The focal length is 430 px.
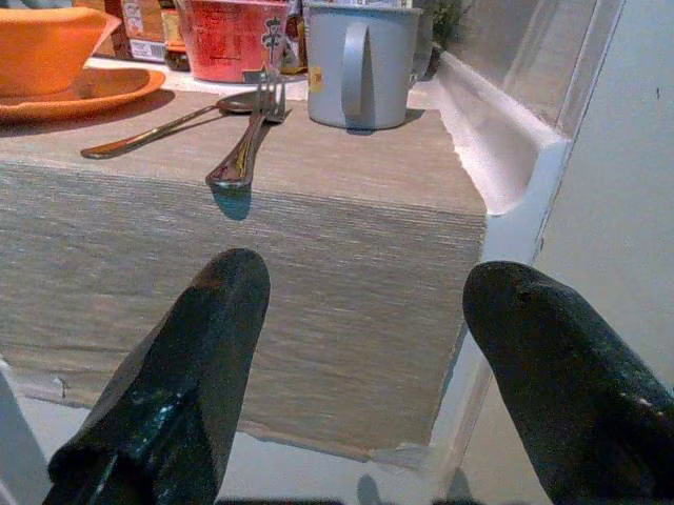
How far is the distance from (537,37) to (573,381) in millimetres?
223

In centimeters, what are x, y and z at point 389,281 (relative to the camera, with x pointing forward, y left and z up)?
(21.9, -2.4, -1.7)

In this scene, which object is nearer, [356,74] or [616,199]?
[616,199]

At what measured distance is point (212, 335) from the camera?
0.067 metres

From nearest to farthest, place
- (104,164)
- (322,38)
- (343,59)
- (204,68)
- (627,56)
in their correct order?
(627,56)
(104,164)
(343,59)
(322,38)
(204,68)

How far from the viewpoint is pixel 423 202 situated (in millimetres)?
200

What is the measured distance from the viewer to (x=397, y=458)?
305 millimetres

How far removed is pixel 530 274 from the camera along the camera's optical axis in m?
0.087

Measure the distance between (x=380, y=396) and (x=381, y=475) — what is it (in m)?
0.091

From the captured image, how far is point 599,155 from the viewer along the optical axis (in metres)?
0.178

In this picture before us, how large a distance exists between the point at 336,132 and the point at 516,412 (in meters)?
0.253

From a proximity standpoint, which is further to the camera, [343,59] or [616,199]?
[343,59]

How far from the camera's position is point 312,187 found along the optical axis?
8.16 inches

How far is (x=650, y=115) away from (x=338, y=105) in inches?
7.53

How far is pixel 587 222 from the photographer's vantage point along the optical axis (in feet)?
0.635

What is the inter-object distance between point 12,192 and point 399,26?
0.251 meters

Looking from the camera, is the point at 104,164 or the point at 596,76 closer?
the point at 596,76

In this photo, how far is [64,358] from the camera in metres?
0.297

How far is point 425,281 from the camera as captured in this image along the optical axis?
0.709ft

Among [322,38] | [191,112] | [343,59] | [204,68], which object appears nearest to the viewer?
[343,59]

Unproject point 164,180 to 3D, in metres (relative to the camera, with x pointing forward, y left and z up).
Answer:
(0.210, 0.087, 0.033)

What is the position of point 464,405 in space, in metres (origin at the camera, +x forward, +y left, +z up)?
(0.274, -0.078, -0.100)

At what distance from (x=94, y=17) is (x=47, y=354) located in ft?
0.816
